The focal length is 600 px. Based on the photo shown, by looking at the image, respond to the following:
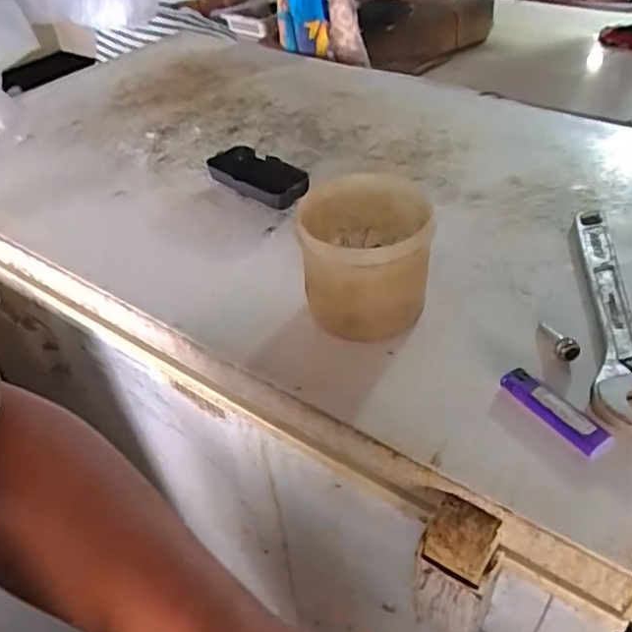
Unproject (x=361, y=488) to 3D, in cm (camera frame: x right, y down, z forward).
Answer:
(3.3, 12.7, 43.8)

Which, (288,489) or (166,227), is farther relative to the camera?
(166,227)

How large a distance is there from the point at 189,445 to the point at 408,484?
0.288m

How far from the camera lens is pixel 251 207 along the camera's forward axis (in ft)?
1.929

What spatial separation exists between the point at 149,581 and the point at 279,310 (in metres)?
0.257

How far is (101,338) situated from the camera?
0.589m

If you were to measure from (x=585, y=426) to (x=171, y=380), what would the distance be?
0.344 m

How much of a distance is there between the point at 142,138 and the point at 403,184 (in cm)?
40.6

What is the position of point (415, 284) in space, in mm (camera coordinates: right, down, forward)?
(71, -23, 428)

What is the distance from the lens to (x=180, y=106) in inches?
31.85

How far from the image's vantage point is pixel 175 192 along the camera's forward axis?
2.111 feet

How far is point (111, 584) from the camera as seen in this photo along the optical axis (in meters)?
0.282

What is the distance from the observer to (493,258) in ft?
1.683

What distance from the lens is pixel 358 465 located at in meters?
0.423

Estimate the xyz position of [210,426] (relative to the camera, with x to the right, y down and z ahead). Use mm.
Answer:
(-95, 100, 549)

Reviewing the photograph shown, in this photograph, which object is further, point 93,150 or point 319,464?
point 93,150

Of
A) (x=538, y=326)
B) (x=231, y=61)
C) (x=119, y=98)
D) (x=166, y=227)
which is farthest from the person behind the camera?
(x=231, y=61)

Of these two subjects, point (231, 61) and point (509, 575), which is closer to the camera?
point (509, 575)

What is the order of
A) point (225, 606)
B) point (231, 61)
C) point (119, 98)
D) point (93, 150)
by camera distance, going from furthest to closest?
point (231, 61) → point (119, 98) → point (93, 150) → point (225, 606)

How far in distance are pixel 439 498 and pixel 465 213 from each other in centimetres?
28.0

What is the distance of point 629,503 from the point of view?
333 mm

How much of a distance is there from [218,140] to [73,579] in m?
0.533

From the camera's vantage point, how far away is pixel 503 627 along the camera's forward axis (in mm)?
441
